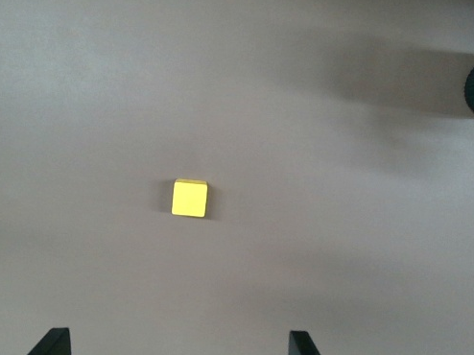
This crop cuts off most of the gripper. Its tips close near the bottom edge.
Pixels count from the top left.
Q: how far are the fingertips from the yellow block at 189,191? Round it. 0.40 meters
